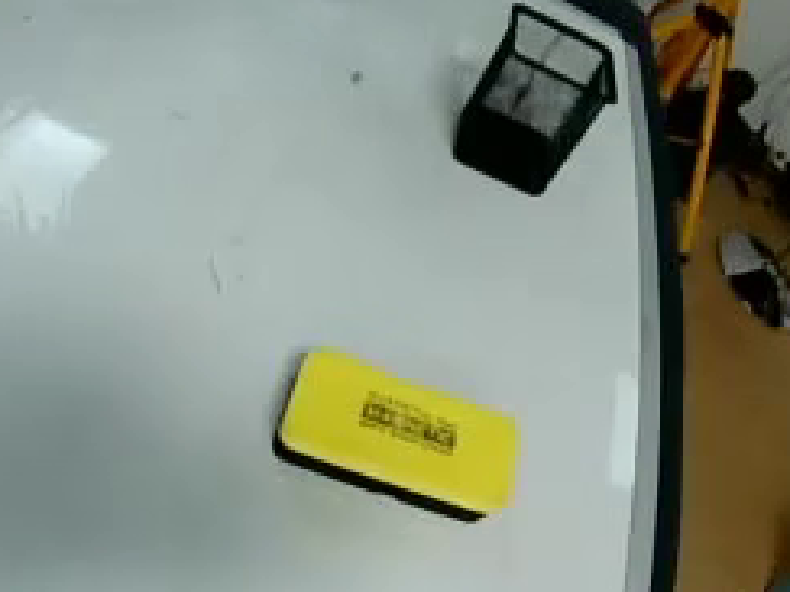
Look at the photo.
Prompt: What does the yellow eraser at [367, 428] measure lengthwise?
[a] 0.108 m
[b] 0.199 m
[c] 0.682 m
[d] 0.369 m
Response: a

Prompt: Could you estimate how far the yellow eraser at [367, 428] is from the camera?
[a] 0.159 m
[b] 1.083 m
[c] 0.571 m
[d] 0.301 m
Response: d

